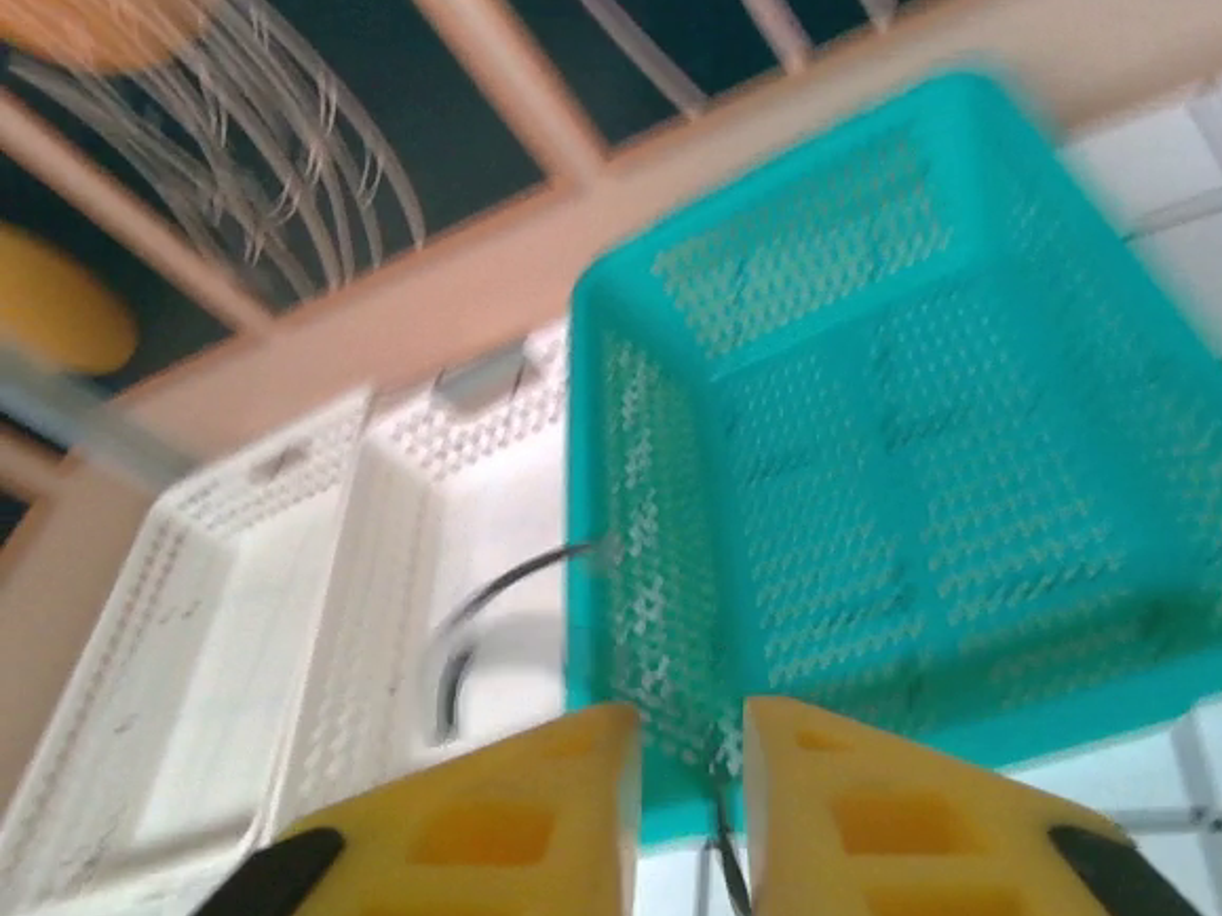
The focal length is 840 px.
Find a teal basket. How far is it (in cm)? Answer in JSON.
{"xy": [917, 473], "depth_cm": 42.9}
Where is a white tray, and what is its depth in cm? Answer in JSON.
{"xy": [138, 805], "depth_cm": 59.5}
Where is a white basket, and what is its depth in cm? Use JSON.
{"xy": [448, 511], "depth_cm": 61.0}
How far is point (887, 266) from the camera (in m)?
0.504
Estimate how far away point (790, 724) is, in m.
0.081
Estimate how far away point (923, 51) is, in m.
0.498
